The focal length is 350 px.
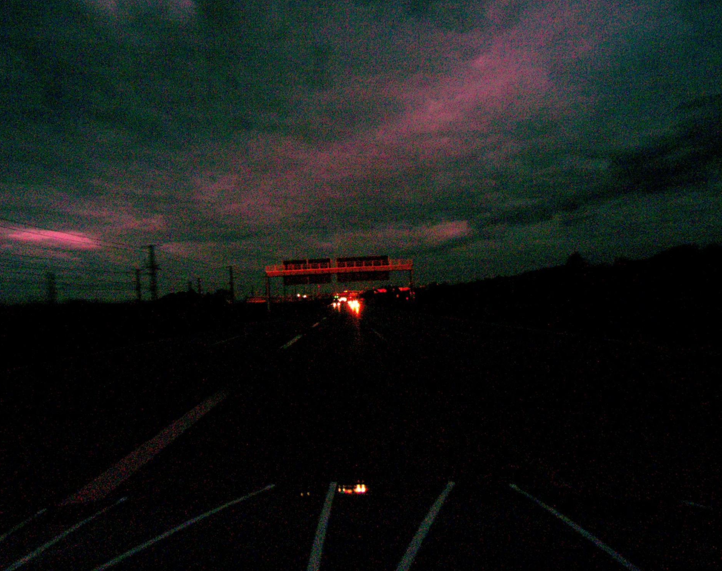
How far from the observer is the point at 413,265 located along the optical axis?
6008 cm

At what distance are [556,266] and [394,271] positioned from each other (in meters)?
43.8

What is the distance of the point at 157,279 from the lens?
5546 centimetres

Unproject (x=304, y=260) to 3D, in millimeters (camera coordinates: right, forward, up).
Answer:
(-10074, 60266, 4273)

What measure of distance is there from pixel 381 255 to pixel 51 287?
52206mm

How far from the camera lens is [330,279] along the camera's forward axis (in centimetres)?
5727

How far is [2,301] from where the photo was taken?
48.6 feet

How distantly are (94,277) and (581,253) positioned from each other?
8733cm

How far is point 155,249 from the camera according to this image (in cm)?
5574

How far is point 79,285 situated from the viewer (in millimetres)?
50625

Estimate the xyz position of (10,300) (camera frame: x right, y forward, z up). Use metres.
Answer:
(-16.37, 15.00, -0.66)

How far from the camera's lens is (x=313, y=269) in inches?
2324

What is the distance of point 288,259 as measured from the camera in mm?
60104

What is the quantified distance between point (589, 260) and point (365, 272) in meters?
37.1

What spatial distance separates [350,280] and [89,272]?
122 feet

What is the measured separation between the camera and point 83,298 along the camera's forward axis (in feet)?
65.2

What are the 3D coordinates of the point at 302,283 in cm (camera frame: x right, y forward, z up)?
(-1036, 6026, 37)

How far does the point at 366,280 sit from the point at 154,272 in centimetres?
3538
